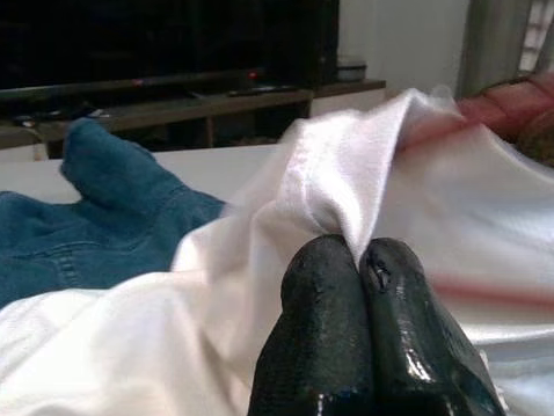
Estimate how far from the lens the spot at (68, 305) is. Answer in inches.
7.3 inches
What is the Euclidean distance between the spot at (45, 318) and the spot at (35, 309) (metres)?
0.007 metres
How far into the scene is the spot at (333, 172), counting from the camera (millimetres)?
100 millimetres
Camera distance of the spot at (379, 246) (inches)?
3.2 inches
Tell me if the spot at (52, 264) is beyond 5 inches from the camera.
yes
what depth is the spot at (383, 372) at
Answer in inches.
2.3 inches
